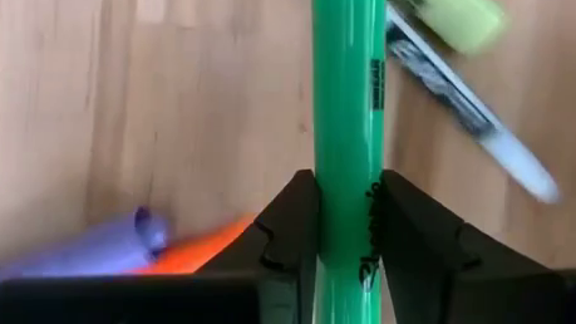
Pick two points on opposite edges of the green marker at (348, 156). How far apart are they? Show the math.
True span ≈ 1.6 cm
Edge pixels: (315, 156), (382, 156)
Span in pixels = 382 − 315 = 67 px
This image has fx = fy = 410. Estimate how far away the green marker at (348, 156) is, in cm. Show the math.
Distance from the camera = focal length × true span ÷ span in pixels = 410 × 1.6 ÷ 67 = 9.8 cm
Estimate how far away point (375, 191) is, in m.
0.093
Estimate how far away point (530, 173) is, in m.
0.132
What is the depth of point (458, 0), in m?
0.117
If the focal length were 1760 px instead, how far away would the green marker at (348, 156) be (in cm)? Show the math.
Distance from the camera = focal length × true span ÷ span in pixels = 1760 × 1.6 ÷ 67 = 42.0 cm
